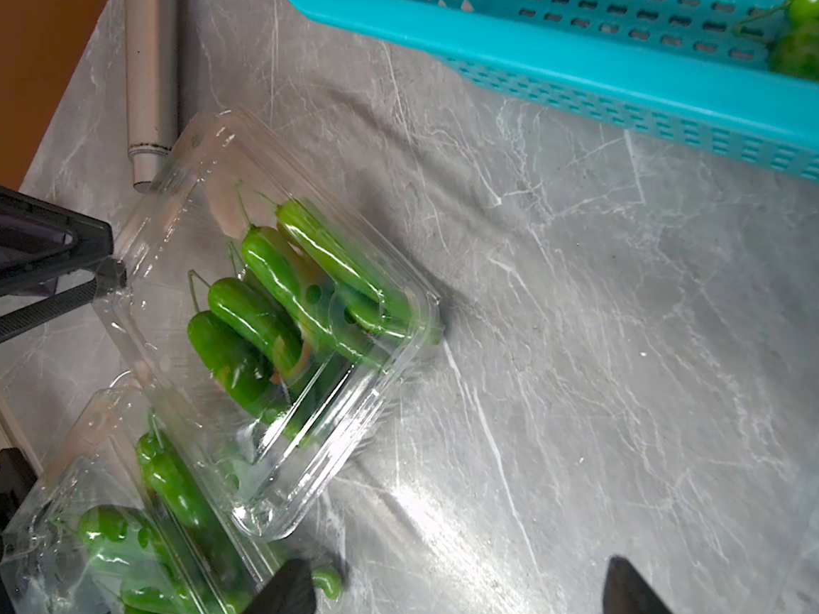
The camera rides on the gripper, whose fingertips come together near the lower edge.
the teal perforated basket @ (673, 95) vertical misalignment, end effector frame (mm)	up: 80
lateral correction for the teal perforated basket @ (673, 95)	right
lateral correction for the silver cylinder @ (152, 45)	left
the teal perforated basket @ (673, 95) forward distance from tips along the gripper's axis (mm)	67
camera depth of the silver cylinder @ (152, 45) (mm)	347
